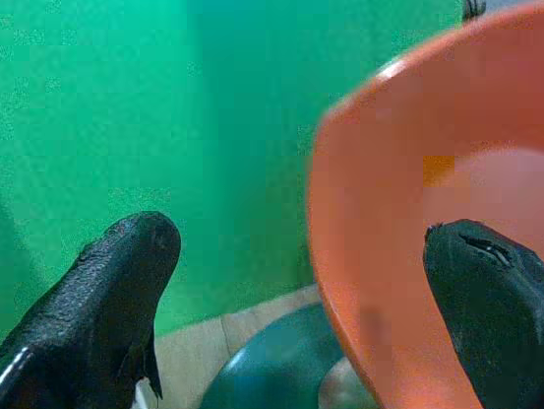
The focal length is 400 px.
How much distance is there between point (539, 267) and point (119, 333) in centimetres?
7.6

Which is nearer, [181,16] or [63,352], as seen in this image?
[63,352]

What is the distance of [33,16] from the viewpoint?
23.5 cm

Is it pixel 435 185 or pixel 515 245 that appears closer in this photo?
pixel 515 245

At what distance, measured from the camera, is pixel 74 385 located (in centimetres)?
6.0

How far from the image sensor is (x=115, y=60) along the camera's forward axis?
25.9 cm

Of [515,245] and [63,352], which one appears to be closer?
[63,352]

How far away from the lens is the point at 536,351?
0.204 ft

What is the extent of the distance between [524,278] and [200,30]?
0.258 m

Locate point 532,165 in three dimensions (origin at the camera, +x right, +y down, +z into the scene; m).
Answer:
(0.143, -0.022, 0.219)

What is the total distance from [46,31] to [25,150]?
77 millimetres

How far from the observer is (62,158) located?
0.270 m

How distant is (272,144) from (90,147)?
0.134 m

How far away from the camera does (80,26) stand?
0.804ft

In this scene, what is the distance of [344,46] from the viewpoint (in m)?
0.312

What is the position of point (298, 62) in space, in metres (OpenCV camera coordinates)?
(0.020, -0.108, 0.304)

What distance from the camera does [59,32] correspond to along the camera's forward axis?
242 millimetres
